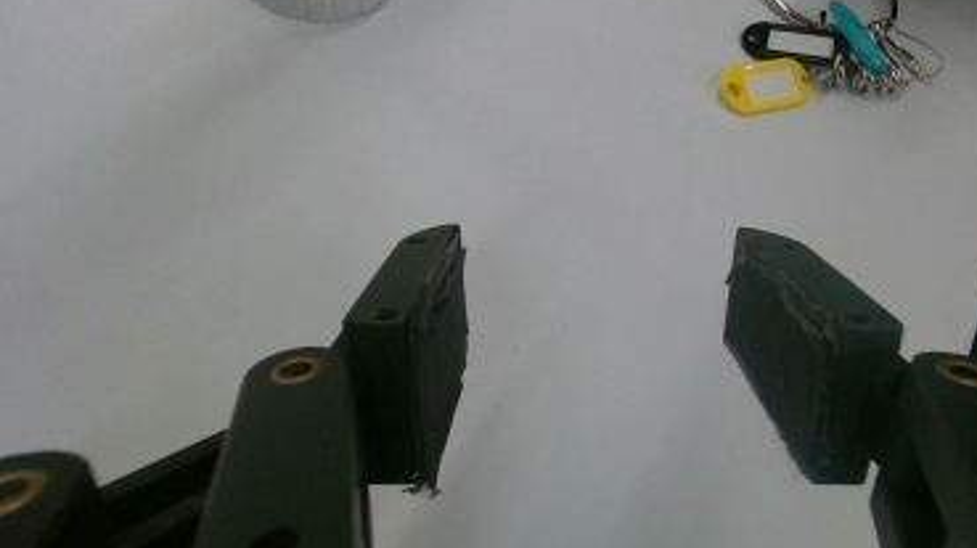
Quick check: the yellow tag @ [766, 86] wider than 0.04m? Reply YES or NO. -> NO.
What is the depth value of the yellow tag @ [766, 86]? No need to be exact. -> That's 0.25m.
